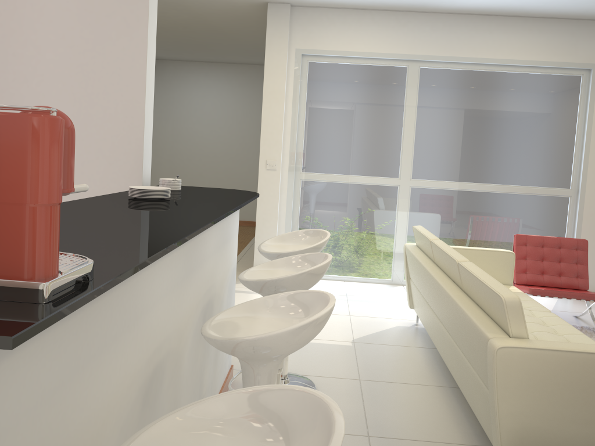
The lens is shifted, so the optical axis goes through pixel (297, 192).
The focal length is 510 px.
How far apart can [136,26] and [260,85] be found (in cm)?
699

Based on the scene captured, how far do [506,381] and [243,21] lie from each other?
5.78 meters

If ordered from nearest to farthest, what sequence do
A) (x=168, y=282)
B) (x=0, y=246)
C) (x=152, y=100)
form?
(x=0, y=246) < (x=168, y=282) < (x=152, y=100)

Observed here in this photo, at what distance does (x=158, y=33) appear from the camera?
7.88m

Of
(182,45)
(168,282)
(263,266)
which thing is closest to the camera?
(168,282)

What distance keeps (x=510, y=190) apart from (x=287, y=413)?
5.55 metres

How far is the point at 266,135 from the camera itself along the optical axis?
5968 millimetres

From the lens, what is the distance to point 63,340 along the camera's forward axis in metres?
1.07

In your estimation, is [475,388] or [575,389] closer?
[575,389]

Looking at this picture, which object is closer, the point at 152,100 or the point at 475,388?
the point at 475,388

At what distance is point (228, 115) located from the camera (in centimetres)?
1018

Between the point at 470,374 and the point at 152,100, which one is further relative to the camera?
the point at 152,100

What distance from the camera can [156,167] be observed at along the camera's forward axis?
1033cm

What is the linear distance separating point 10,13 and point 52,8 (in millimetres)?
272

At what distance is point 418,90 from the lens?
5993mm

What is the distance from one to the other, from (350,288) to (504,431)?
370cm

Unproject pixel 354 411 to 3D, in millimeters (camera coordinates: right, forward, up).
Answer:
(333, 3024, -1287)

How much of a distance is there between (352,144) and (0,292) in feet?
17.7

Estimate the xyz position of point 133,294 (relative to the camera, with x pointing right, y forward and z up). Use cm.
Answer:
(-47, 146, -29)

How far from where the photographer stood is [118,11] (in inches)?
126

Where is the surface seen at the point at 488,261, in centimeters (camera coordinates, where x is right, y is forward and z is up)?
(170, 457, -61)

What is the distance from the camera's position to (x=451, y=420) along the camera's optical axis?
299 centimetres

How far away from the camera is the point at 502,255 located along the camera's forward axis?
4.57 meters
